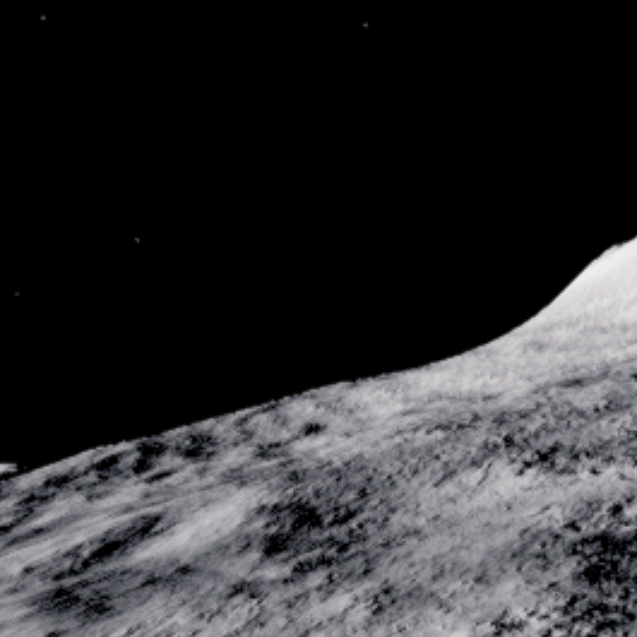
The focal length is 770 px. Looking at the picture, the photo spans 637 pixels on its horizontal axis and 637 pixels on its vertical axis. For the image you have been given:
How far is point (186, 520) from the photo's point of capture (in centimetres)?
6908

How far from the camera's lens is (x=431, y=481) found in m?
57.2

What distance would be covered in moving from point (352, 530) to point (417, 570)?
17.6 m

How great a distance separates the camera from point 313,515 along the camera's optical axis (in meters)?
54.6

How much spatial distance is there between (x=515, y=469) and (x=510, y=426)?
18851 millimetres

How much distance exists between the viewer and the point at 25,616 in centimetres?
4222

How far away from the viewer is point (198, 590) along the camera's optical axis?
3862 centimetres

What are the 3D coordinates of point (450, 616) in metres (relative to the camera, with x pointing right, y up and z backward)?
(3.88, -8.80, -21.06)

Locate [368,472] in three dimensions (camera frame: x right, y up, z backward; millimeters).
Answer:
(4572, -14242, -67079)

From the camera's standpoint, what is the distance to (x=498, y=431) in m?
71.2

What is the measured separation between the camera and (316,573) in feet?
115

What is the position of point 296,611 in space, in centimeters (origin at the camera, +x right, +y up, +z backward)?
(-81, -1131, -2769)

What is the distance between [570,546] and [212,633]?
556 inches

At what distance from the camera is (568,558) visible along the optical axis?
85.2ft

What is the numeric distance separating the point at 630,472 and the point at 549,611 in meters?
26.0

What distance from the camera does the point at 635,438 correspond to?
172 ft
